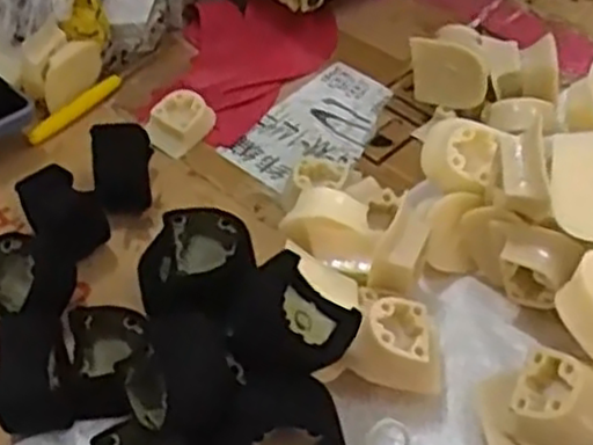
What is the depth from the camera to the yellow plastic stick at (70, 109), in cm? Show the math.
Edge pixels: (28, 141), (121, 78)
Physical span across the line of sight ≈ 7.4 cm
Span in the image = √((121 − 28)² + (141 − 78)²) = 112 px
Focal length ≈ 840 px
Distance from the camera = focal length × physical span / span in the image = 840 × 7.4 / 112 = 55.5 cm
